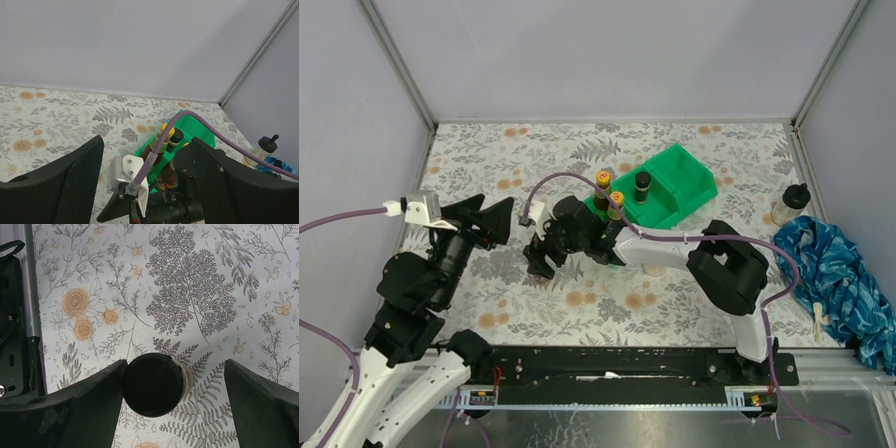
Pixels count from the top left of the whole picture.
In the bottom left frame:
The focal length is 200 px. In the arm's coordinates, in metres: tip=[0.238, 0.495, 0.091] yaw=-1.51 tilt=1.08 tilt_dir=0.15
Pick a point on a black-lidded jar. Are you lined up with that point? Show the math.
Black-lidded jar: pixel (152, 384)
Going straight down, the gripper lands at: (175, 362)
Offset right in the image ≈ -0.011 m
Offset up in the image ≈ -0.015 m
Image right, in the arm's axes = (cos(yaw), sin(yaw)) = (cos(-1.51), sin(-1.51)) = (0.061, -0.998)
Image up, in the arm's axes = (-sin(yaw), cos(yaw)) = (0.998, 0.061)
Move = offset right × image right + offset up × image up = -0.011 × (0.061, -0.998) + (-0.015) × (0.998, 0.061) = (-0.016, 0.010) m
Target = tip + move = (0.238, 0.495) + (-0.016, 0.010) = (0.222, 0.505) m
Distance to move = √((-0.016)² + 0.010²) = 0.019 m
Lined up (within 0.02 m)? 0.019 < 0.02, so yes
